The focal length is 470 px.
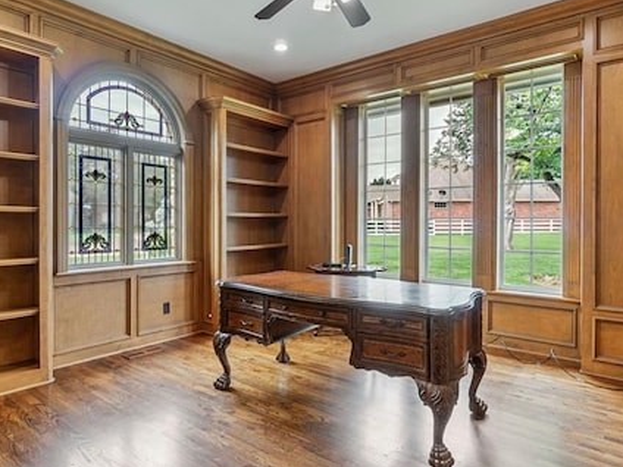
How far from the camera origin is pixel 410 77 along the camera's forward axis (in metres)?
4.84

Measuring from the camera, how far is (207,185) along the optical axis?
496 cm

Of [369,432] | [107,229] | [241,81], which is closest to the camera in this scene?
[369,432]

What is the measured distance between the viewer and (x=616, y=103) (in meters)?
3.74

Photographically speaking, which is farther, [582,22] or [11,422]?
[582,22]

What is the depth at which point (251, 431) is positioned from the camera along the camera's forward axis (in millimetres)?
2810

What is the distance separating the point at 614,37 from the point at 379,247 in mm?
2826

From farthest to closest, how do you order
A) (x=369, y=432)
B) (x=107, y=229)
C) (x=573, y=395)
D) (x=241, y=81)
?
(x=241, y=81) > (x=107, y=229) > (x=573, y=395) > (x=369, y=432)

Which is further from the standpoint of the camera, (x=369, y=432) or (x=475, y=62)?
(x=475, y=62)

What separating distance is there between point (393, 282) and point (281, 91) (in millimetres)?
3478

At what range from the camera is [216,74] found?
205 inches

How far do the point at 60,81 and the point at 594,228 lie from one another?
4508mm

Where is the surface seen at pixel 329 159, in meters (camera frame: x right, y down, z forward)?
(0.20, -0.86, 5.44)

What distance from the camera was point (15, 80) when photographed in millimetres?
3525

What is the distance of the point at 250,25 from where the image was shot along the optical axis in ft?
14.0

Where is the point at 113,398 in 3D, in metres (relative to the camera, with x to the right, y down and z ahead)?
(-1.39, 1.16, 3.24)

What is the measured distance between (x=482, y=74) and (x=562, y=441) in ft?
10.3

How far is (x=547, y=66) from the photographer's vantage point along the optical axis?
13.8ft

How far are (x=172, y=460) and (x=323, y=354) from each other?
203 centimetres

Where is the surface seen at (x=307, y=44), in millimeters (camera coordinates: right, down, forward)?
(-44, -1894, 4716)

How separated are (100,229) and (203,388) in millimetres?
1776

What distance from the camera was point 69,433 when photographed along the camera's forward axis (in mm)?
2733

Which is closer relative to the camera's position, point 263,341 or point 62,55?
point 263,341
